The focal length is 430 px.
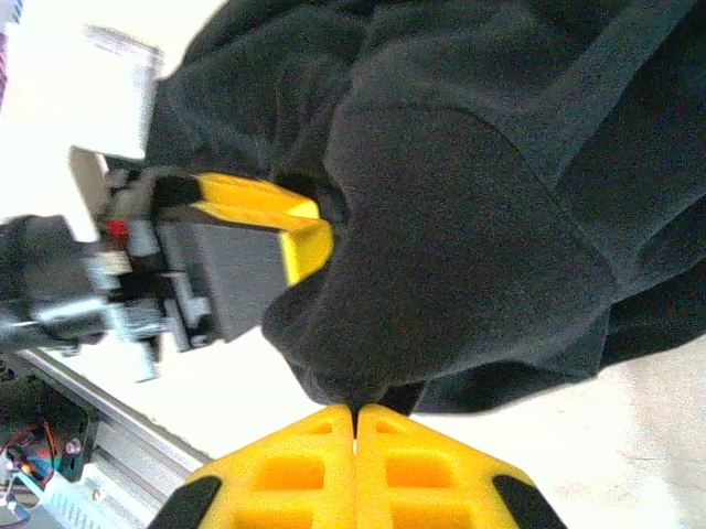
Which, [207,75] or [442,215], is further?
[207,75]

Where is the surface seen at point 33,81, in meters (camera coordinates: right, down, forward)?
(-0.106, -0.062, 0.144)

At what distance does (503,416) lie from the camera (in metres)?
0.230

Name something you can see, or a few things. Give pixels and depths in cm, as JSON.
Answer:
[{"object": "t-shirt", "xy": [463, 198], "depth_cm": 11.6}]

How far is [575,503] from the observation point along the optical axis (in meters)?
0.210

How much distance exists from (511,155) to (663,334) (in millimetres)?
137

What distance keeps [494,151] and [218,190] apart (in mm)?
146

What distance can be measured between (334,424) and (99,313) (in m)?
0.147

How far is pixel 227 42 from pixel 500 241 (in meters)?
0.268

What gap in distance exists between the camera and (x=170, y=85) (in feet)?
1.080

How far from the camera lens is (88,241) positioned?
0.172 m

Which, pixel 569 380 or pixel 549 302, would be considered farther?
pixel 569 380

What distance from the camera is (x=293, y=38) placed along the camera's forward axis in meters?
0.275

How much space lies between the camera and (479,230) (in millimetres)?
115

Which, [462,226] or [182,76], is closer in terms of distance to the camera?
[462,226]

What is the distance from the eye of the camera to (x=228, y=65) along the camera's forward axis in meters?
0.297

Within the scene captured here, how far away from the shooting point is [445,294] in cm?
11.0

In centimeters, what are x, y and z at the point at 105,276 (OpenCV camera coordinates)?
(-9.1, 0.4, 16.1)
